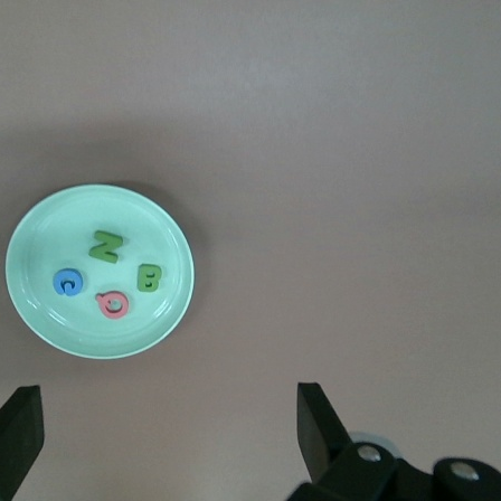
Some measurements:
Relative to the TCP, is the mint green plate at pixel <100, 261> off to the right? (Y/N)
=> N
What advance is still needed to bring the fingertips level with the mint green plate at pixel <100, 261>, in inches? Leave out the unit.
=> 12.6
